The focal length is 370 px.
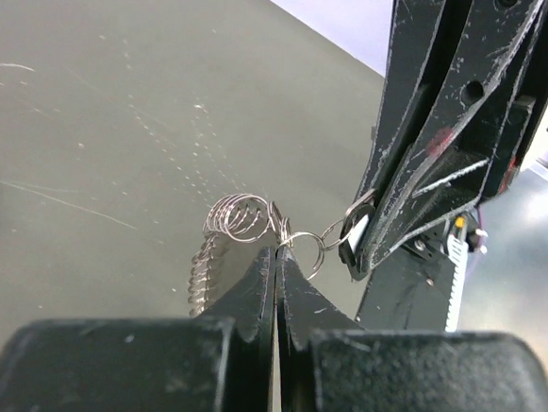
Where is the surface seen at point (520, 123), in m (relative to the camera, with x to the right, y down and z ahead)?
(0.106, -0.036, 0.157)

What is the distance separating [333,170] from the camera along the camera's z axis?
53.6cm

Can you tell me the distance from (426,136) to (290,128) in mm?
413

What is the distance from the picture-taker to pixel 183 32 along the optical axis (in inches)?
22.44

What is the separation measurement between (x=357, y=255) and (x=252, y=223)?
0.049 meters

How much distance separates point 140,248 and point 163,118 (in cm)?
18.3

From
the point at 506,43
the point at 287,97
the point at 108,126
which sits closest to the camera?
the point at 506,43

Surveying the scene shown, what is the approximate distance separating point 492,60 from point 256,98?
17.57 inches

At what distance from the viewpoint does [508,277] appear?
55.1cm

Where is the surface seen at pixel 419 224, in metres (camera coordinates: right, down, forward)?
(0.068, 0.009, 0.172)

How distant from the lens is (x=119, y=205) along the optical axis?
399 mm

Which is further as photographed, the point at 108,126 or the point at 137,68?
the point at 137,68

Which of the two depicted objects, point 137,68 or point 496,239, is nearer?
point 137,68

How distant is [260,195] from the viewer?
0.471 metres

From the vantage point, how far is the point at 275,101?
567mm

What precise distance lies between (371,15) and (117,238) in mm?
603

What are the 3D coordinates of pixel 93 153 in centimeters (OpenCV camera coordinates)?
(-20.6, -6.0, 41.8)

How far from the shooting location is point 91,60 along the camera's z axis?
48.3 cm

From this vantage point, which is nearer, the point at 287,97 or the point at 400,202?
the point at 400,202

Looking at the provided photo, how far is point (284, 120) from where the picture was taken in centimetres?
55.3

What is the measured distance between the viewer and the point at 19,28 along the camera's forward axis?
46.7 cm

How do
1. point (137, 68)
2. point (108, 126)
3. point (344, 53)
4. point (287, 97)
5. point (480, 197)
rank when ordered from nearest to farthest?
point (480, 197)
point (108, 126)
point (137, 68)
point (287, 97)
point (344, 53)

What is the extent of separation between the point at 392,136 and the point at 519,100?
0.192 feet
